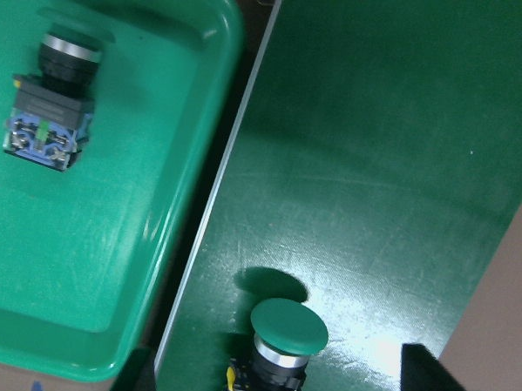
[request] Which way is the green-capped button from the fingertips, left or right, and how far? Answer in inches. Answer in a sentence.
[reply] It's 0.4 inches right.
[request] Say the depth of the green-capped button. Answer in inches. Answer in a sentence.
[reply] It's roughly 7.9 inches from the lens.
